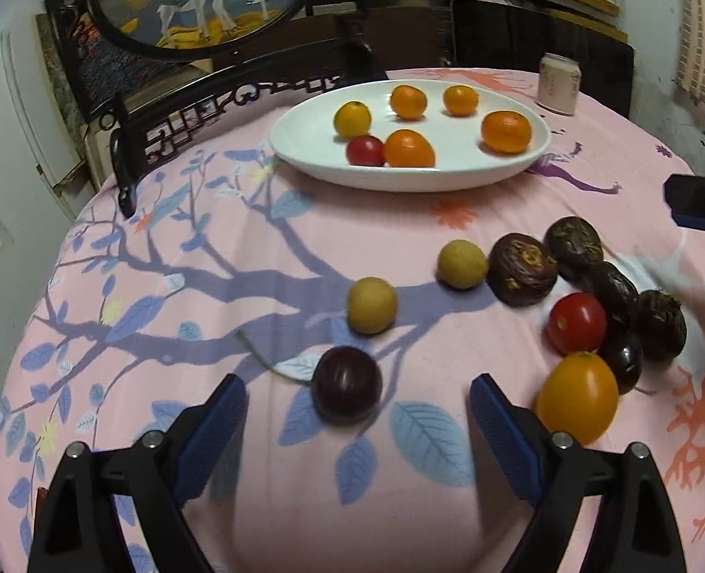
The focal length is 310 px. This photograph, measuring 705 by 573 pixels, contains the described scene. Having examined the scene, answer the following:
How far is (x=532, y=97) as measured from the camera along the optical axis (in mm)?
369

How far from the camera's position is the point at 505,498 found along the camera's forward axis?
0.289 ft

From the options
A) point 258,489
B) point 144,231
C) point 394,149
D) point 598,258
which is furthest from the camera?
point 144,231

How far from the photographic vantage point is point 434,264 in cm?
16.7

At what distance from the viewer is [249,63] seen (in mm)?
299

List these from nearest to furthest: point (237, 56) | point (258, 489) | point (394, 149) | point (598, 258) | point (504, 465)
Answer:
point (504, 465), point (258, 489), point (598, 258), point (394, 149), point (237, 56)

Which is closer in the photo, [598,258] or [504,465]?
[504,465]

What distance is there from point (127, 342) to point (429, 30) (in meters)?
1.211

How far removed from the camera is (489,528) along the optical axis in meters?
0.082

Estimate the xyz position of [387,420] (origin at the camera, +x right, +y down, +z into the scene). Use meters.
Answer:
(0.014, 0.055, 0.117)

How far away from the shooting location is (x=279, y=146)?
22.8 centimetres

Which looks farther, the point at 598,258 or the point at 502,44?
the point at 502,44

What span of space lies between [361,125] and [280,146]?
0.246 ft

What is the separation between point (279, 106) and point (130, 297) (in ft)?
1.060

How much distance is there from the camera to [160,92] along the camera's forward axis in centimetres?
80.4

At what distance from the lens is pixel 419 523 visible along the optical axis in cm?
8.9

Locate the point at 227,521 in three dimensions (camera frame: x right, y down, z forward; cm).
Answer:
(-5.3, 9.7, 9.3)

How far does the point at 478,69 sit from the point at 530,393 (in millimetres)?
641

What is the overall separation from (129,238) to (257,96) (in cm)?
24.4

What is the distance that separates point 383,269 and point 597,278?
11.6cm

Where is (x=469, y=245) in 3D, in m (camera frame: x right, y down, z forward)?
(0.059, -0.021, 0.146)

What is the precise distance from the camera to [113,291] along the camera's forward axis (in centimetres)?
19.4
